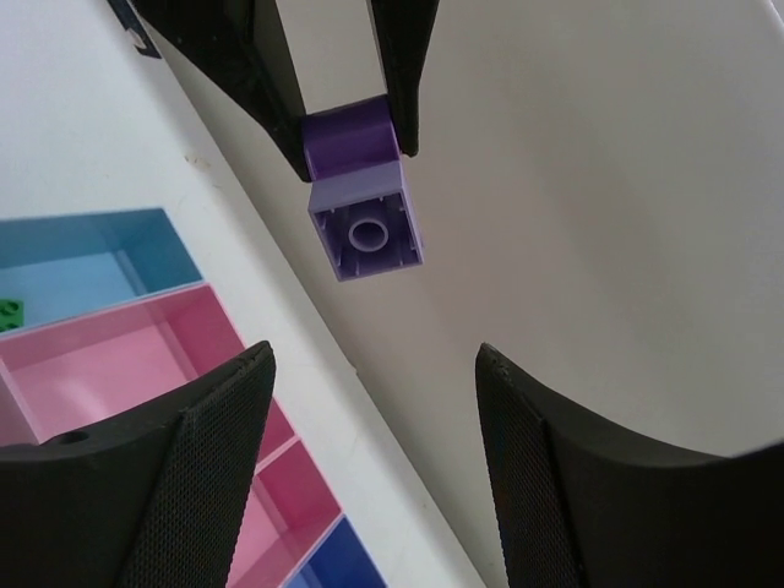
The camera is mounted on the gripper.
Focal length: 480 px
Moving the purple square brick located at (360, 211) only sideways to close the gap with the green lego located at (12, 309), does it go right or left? left
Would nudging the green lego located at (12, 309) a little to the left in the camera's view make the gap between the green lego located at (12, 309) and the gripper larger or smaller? larger
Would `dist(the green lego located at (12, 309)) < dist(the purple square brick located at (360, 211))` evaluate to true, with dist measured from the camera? no
